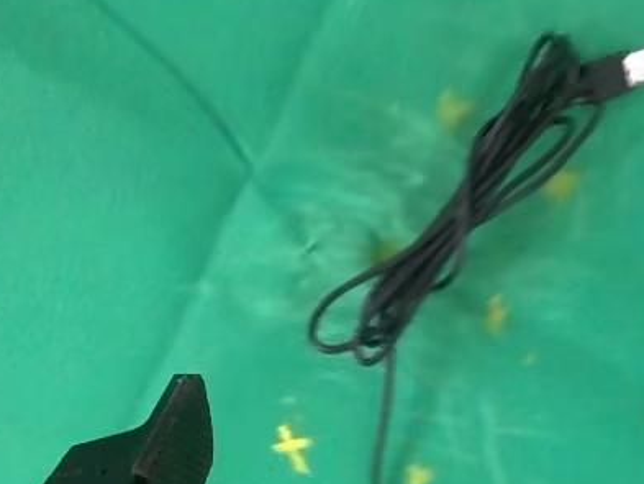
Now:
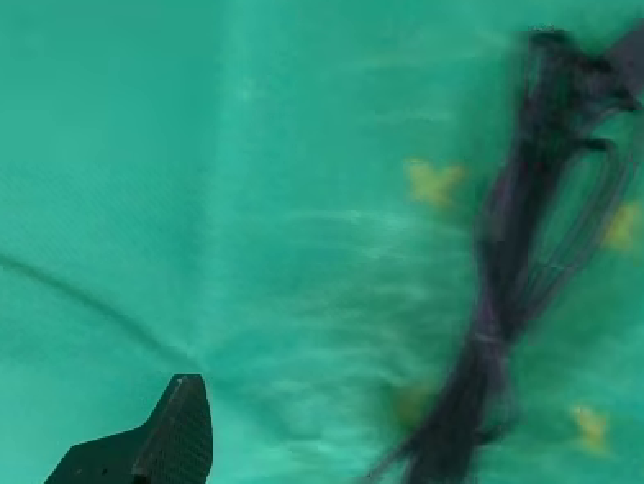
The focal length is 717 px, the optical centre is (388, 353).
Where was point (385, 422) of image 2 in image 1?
[366, 256]
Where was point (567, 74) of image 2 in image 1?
[559, 67]
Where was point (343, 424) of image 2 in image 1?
[339, 248]
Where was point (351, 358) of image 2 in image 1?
[359, 206]
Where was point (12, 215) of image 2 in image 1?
[171, 21]
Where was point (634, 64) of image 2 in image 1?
[604, 80]
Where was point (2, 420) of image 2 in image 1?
[113, 160]
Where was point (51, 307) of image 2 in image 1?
[175, 94]
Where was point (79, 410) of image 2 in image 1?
[167, 173]
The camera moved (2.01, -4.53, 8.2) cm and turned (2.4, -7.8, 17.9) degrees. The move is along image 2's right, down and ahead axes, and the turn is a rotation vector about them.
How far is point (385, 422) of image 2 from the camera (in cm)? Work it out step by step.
In image 1: (366, 256)
Lens distortion: small
With the camera's turn undone = (366, 256) rotated by (-2.4, 7.8, -17.9) degrees = (438, 282)
Parallax in y = 282 − 422 = -140 px
Pixels from centre = 282 − 353 = -71 px
Depth = (focal length × move down − pixels from centre × move ahead) / parallax = (717 × (-4.53) − (-71) × 8.2) / (-140) = (-3248.01 − (-582.2)) / (-140) = -2665.81 / (-140) = 19.0 cm
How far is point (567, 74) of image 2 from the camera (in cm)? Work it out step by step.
In image 1: (559, 67)
Lens distortion: small
With the camera's turn undone = (559, 67) rotated by (-2.4, 7.8, -17.9) degrees = (565, 38)
Parallax in y = 38 − 74 = -36 px
Pixels from centre = 38 − 353 = -315 px
Depth = (focal length × move down − pixels from centre × move ahead) / parallax = (717 × (-4.53) − (-315) × 8.2) / (-36) = (-3248.01 − (-2583)) / (-36) = -665.01 / (-36) = 18.5 cm
